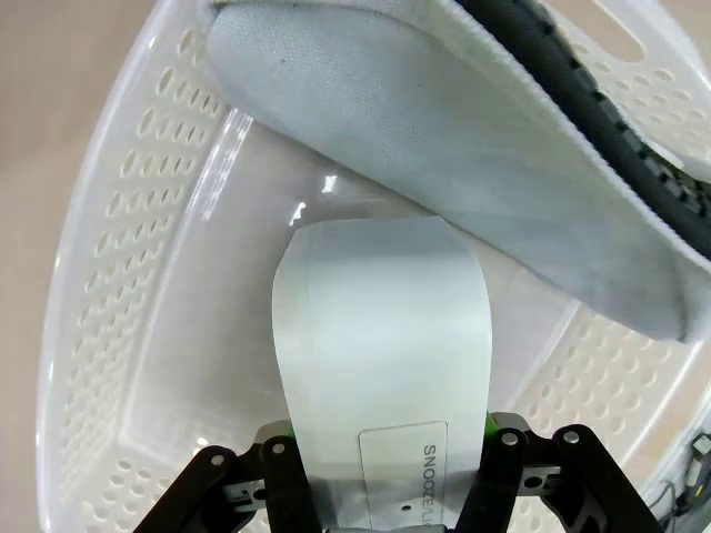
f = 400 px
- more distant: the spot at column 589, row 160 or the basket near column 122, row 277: The basket near column 122, row 277.
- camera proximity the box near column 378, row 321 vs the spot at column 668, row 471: The box near column 378, row 321.
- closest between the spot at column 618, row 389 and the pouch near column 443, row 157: The pouch near column 443, row 157.
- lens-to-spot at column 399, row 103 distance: 9.4 cm.
